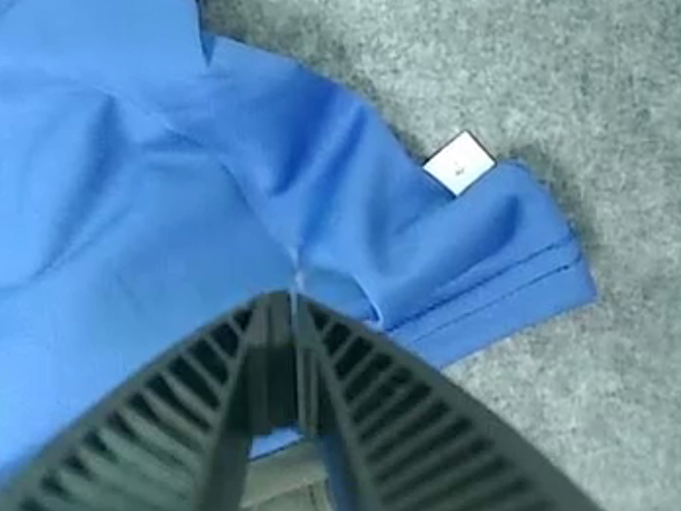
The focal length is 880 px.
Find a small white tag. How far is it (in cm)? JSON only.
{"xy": [456, 165], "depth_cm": 25.2}
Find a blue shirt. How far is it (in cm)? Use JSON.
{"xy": [14, 171], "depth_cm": 23.1}
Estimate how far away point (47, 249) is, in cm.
22.6
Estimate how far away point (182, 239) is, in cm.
22.9
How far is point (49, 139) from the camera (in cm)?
23.1
